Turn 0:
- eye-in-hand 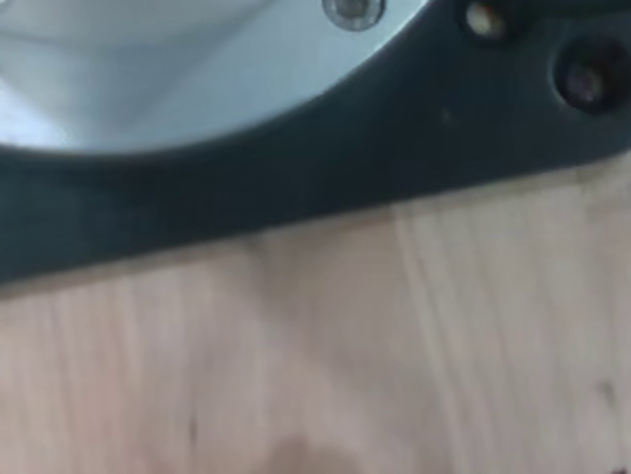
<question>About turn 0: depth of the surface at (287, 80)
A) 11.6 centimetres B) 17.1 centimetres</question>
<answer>B)</answer>
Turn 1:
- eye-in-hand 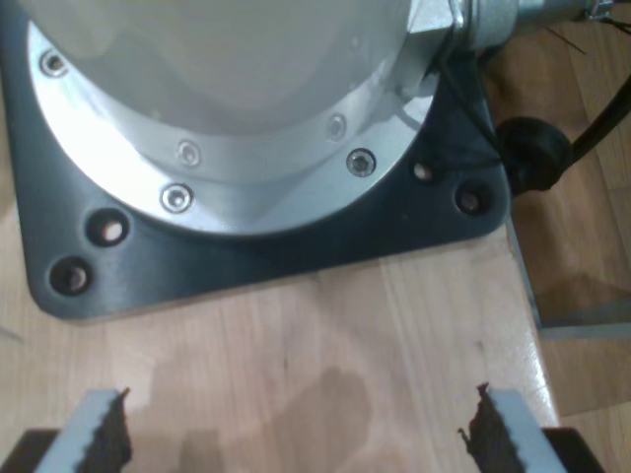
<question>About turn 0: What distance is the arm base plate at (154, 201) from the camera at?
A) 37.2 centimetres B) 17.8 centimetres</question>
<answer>B)</answer>
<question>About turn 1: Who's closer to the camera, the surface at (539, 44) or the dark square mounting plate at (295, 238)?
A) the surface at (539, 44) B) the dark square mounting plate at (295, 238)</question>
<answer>B)</answer>
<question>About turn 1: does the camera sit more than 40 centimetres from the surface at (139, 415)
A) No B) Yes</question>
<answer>A)</answer>
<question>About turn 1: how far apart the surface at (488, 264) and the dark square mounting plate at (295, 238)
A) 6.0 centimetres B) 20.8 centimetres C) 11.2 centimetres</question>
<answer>A)</answer>
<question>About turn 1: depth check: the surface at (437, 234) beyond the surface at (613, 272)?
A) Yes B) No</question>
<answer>B)</answer>
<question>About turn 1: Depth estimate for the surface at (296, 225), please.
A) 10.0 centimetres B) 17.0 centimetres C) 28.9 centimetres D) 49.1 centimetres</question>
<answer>B)</answer>
